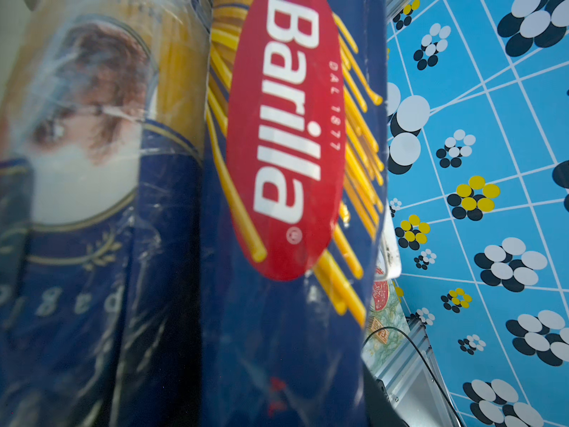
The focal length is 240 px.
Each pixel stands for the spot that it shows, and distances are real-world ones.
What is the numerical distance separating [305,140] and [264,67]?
23mm

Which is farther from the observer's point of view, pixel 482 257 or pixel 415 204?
pixel 415 204

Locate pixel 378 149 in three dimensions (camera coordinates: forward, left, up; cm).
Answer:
(7.1, -2.8, 1.8)

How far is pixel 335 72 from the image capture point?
69 mm

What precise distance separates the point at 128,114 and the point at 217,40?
3.3 cm

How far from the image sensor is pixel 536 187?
436mm

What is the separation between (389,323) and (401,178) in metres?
0.35

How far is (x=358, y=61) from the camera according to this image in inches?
2.83

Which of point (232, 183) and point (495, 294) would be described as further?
point (495, 294)

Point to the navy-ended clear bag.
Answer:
(83, 228)

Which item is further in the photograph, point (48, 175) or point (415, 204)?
point (415, 204)

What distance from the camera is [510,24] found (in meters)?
0.40

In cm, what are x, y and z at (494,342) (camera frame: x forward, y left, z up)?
(57.0, -48.4, -27.9)

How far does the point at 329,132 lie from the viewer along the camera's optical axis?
66mm

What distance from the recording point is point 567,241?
42.7cm

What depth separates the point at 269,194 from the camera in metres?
0.06

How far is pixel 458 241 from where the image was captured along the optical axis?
1.857 feet

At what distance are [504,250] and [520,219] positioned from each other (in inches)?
2.78
